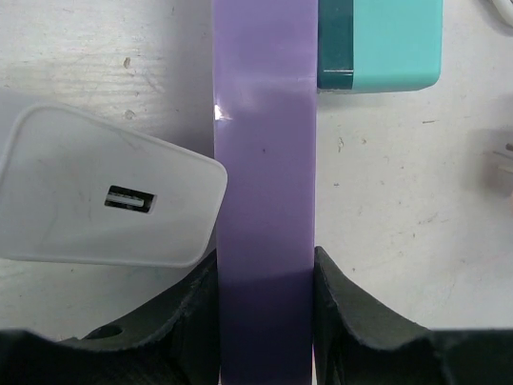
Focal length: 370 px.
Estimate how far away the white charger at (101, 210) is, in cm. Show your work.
Actual span ~ 3.1 cm
Edges: (85, 262), (127, 129)
Span in pixels = sqrt((127 - 85)**2 + (262 - 129)**2) = 139 px
Distance = focal length * actual span / span in pixels = 370 * 3.1 / 139 = 8.3 cm
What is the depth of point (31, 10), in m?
0.120
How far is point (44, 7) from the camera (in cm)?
12.1
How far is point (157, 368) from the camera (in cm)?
6.2
